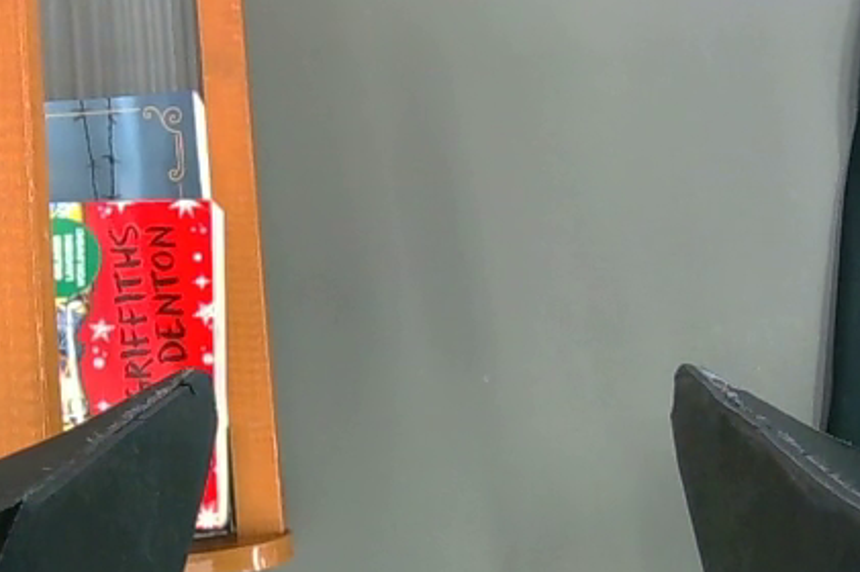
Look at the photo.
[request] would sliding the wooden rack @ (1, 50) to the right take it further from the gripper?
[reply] No
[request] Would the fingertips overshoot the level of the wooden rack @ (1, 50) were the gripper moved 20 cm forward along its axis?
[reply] Yes
